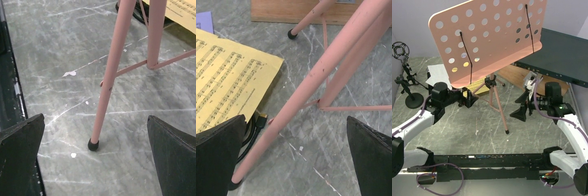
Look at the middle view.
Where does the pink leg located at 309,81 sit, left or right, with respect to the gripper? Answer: right
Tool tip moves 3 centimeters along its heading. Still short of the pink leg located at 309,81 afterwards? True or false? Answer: false
